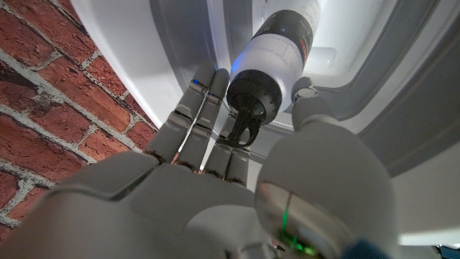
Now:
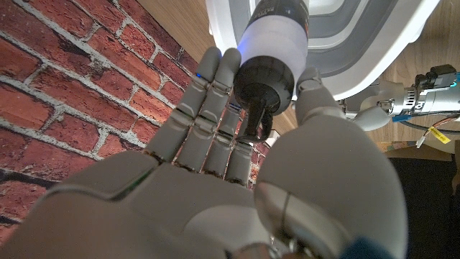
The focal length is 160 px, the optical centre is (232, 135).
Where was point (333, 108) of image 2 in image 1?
moved
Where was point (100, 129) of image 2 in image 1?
[22, 180]
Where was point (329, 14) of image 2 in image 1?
[334, 88]
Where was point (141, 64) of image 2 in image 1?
[108, 100]
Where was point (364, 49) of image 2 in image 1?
[388, 173]
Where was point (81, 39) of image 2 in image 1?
[30, 68]
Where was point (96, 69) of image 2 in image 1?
[42, 104]
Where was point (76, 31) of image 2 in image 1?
[26, 58]
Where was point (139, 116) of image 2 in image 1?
[89, 162]
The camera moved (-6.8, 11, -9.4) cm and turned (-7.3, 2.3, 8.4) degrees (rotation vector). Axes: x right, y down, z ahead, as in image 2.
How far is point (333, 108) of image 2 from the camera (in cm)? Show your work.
In image 1: it moved, so can't triangulate
Depth ≈ 8.0 cm
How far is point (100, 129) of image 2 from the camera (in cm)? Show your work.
In image 1: (22, 180)
Lens distortion: small
Corrected for the turn = (22, 180) rotated by (7.3, -2.3, -8.4) degrees = (20, 191)
Shift in x = 20 - 100 = -80 px
Pixels from centre = 20 - 232 = -212 px
Depth = (focal length · move right - pixels from centre · move ahead) / shift = (160 · (-6.8) - (-212) · (-9.4)) / (-80) = (-1088 - 1992.8) / (-80) = -3080.8 / (-80) = 38.5 cm
